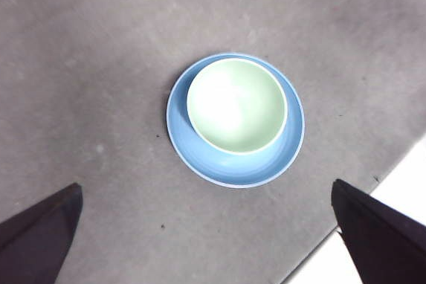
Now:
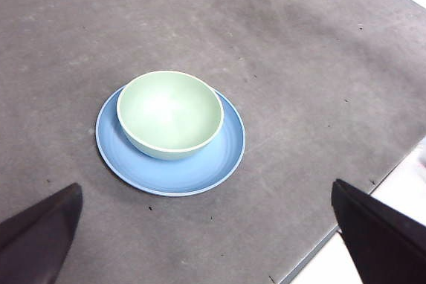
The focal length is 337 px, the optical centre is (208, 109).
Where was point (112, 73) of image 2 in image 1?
[112, 72]
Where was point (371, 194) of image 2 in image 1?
[371, 193]
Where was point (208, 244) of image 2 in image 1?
[215, 257]
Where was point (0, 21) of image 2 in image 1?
out of view
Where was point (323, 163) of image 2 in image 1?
[329, 162]
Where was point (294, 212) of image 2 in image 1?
[295, 218]
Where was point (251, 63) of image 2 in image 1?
[262, 39]
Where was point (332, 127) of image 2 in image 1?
[344, 116]
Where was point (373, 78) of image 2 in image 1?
[399, 43]
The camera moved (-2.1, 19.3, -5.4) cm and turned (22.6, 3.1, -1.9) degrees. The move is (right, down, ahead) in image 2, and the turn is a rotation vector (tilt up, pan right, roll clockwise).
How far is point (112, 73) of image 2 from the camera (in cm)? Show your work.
In image 1: (112, 72)
Lens distortion: small
With the camera's turn undone = (112, 72) rotated by (-22.6, -3.1, 1.9) degrees = (87, 205)
Shift in y = 205 - 73 = 132 px
Pixels from centre = 205 - 109 = 96 px
Depth = (focal length × move down - pixels from centre × move ahead) / shift = (337 × 19.3 - 96 × (-5.4)) / 132 = (6504.1 - (-518.4)) / 132 = 7022.5 / 132 = 53.2 cm
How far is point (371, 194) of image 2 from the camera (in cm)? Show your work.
In image 1: (371, 193)
Lens distortion: small
With the camera's turn undone = (371, 193) rotated by (-22.6, -3.1, 1.9) degrees = (374, 361)
Shift in y = 361 - 194 = 167 px
Pixels from centre = 361 - 109 = 252 px
Depth = (focal length × move down - pixels from centre × move ahead) / shift = (337 × 19.3 - 252 × (-5.4)) / 167 = (6504.1 - (-1360.8)) / 167 = 7864.9 / 167 = 47.1 cm
